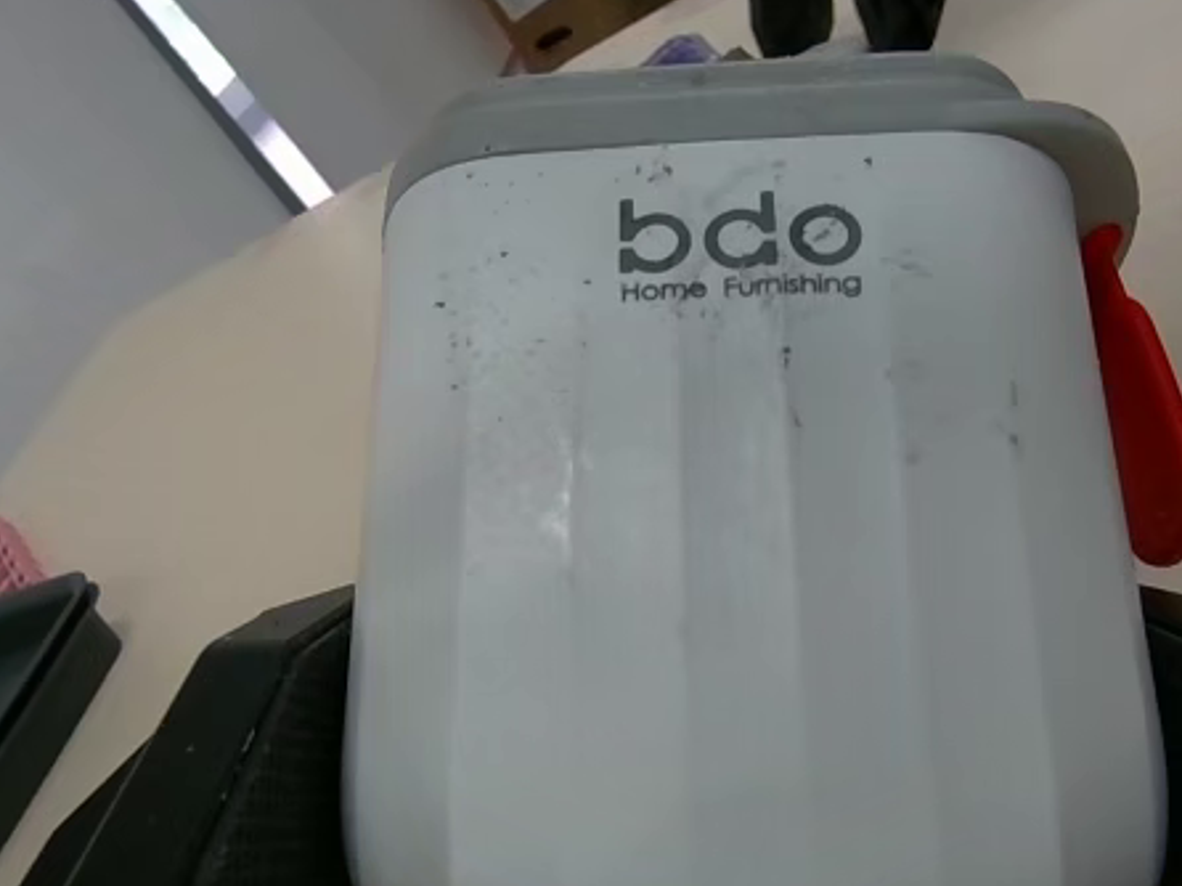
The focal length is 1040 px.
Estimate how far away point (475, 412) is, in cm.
7.9
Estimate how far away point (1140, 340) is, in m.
0.093
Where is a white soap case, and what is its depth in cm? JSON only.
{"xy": [743, 664], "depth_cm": 6.9}
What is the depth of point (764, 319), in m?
0.078
